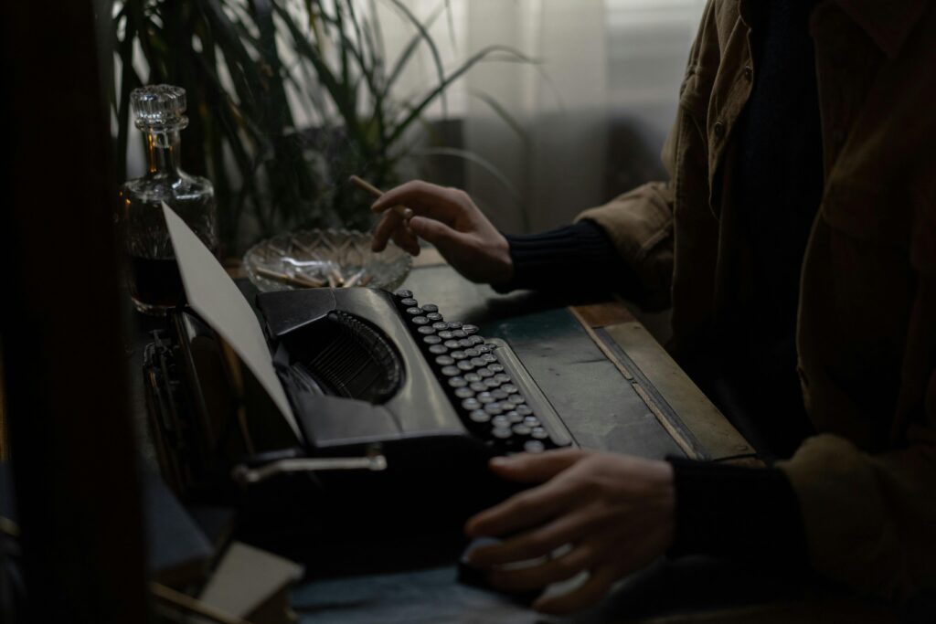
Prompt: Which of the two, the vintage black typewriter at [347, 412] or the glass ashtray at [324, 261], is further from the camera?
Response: the glass ashtray

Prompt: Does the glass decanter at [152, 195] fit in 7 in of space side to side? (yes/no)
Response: yes

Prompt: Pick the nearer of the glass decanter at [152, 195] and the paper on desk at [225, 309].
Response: the paper on desk

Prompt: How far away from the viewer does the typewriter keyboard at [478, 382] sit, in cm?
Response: 128.8 cm

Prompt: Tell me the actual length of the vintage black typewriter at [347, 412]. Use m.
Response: 0.314 m

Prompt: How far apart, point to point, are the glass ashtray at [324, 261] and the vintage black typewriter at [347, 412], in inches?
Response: 20.6 in

